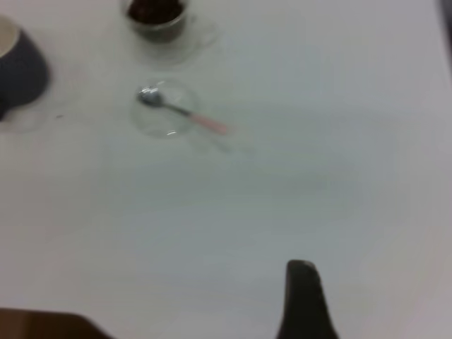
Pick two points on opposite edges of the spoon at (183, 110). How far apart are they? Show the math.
True size: about 13.2 cm
Edge pixels: (140, 91), (230, 131)
Apparent size = sqrt((230 - 140)^2 + (131 - 91)^2) = 98 px
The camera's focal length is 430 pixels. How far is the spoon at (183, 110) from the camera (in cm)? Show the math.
Depth = focal length * true size / apparent size = 430 * 13.2 / 98 = 57.9 cm
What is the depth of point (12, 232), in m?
0.49
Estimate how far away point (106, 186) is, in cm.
51.5
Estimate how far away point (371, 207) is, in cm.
49.7
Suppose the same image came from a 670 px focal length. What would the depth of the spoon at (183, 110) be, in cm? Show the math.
Depth = focal length * true size / apparent size = 670 * 13.2 / 98 = 90.2 cm
